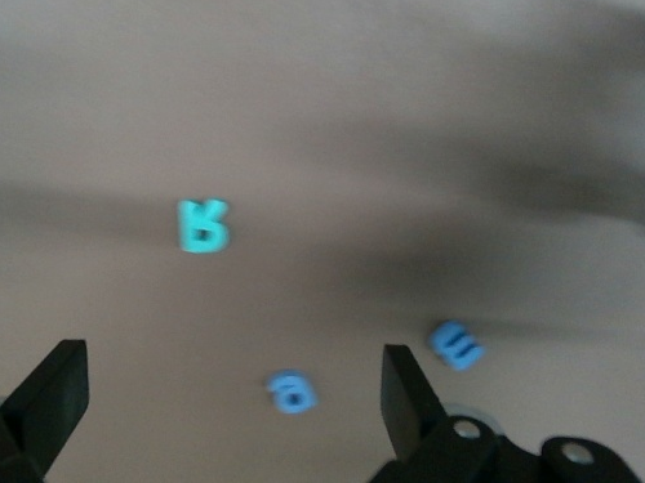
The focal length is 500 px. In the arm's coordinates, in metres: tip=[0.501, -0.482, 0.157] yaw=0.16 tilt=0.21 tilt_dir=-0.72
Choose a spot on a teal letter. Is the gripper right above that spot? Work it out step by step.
Teal letter: pixel (204, 235)
Where the gripper would land: (217, 218)
Error right in the image ≈ -0.009 m
Error up in the image ≈ -0.013 m
Image right, in the arm's axes = (cos(yaw), sin(yaw)) = (cos(0.16), sin(0.16)) = (0.987, 0.159)
Image up, in the arm's axes = (-sin(yaw), cos(yaw)) = (-0.159, 0.987)
Move = error right * image right + error up * image up = -0.009 * (0.987, 0.159) + (-0.013) * (-0.159, 0.987) = (-0.007, -0.014) m
Goal = tip + move = (0.501, -0.482) + (-0.007, -0.014) = (0.494, -0.496) m
Distance to move = sqrt((-0.007)^2 + (-0.014)^2) = 0.016 m
Lined up (within 0.02 m)? 0.016 < 0.02, so yes
